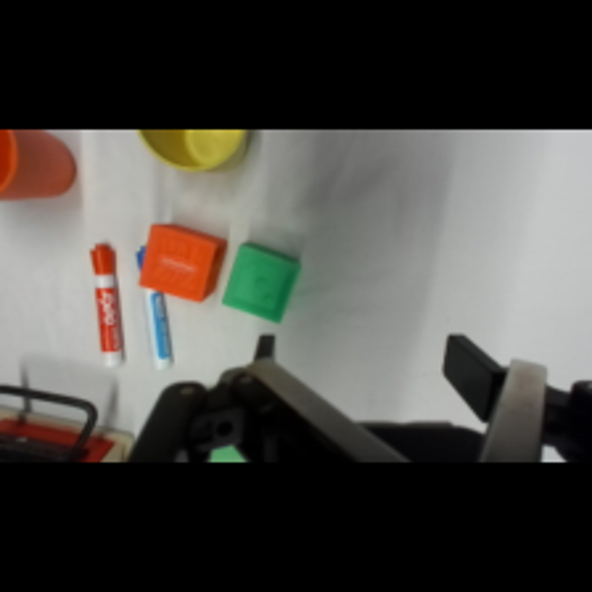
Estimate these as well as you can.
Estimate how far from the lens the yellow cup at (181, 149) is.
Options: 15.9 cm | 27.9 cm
27.9 cm
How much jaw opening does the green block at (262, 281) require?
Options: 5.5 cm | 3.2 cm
5.5 cm
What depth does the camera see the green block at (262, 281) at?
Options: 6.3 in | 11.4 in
11.4 in
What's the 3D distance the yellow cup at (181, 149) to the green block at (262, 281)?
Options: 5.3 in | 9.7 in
5.3 in
